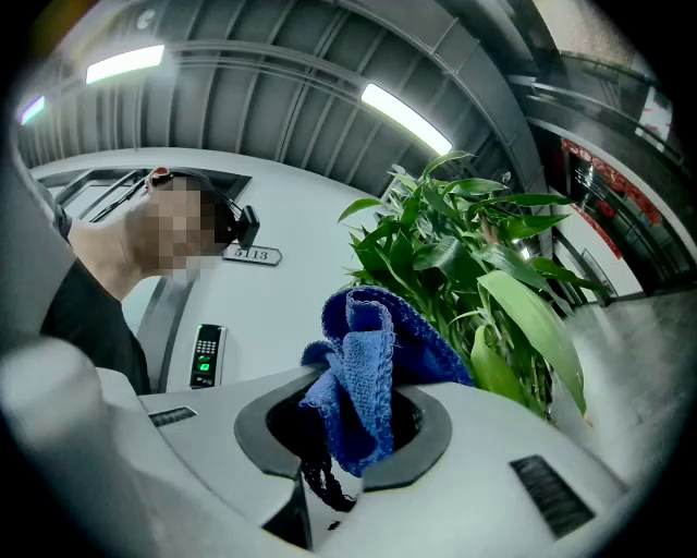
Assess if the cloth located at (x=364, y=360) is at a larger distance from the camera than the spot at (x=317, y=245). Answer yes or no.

no

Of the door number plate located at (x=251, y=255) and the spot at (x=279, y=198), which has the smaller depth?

Going with the door number plate located at (x=251, y=255).

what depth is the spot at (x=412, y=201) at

The depth is 32.2 cm.

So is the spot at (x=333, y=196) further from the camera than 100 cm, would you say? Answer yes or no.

yes

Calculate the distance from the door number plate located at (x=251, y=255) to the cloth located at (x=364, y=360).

They're about 71.9 cm apart.

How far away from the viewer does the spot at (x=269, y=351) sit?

Around 45.1 cm.

